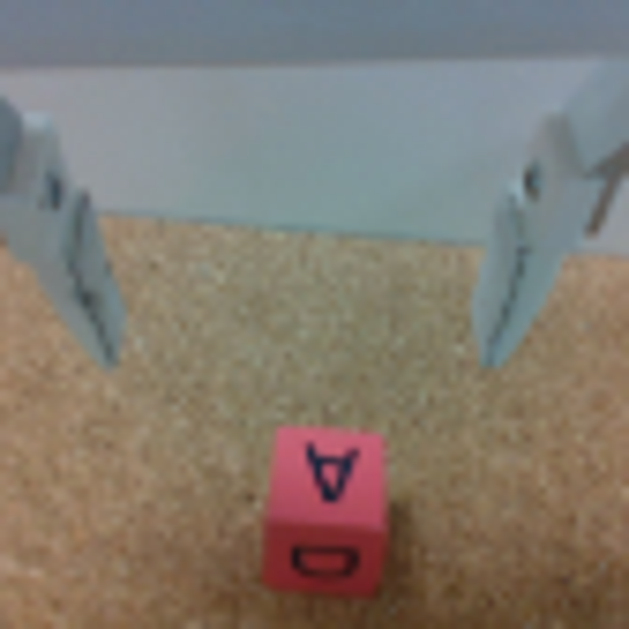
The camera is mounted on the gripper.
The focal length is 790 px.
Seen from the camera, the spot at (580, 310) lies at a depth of 33.9 cm.
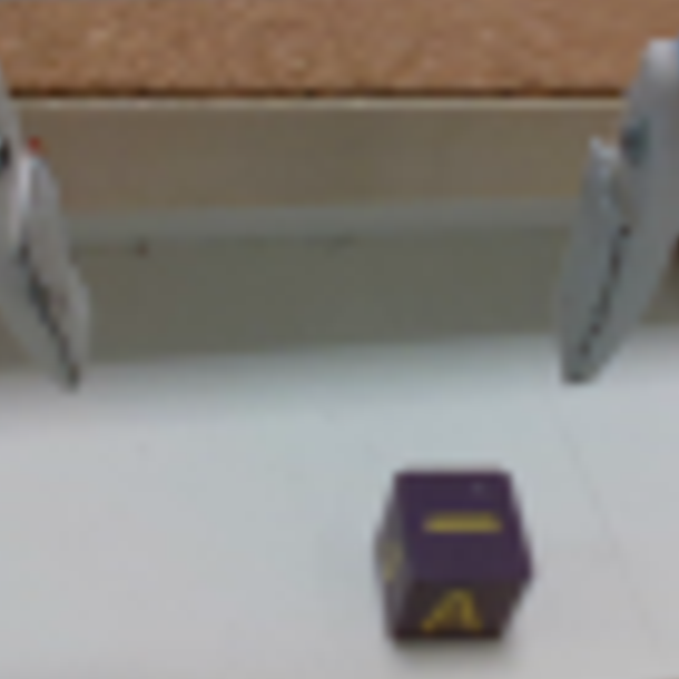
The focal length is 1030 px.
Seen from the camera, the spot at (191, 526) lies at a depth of 30.6 cm.
